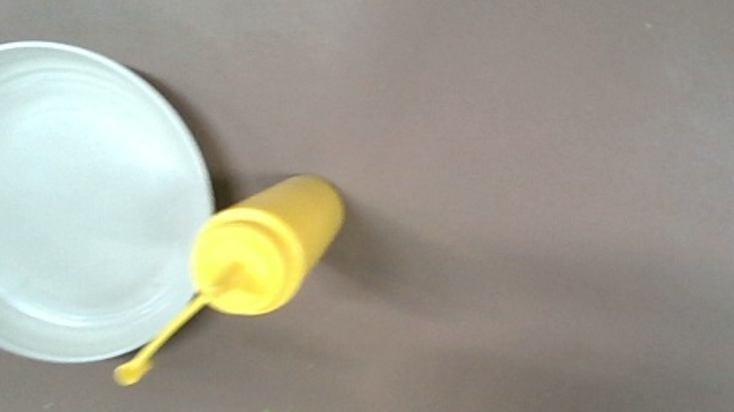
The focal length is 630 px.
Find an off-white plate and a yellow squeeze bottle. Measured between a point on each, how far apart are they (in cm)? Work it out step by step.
Off-white plate: pixel (59, 192), depth: about 39.7 cm
Yellow squeeze bottle: pixel (257, 248), depth: about 25.2 cm
Offset across the image: about 17.0 cm
Depth offset = 39.7 - 25.2 = 14.5 cm
Straight-line distance = sqrt(offset across the image^2 + depth offset^2) = sqrt(17.0^2 + 14.5^2) = 22.3 cm
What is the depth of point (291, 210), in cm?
29.6
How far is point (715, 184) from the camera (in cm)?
39.1
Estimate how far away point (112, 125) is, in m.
0.387
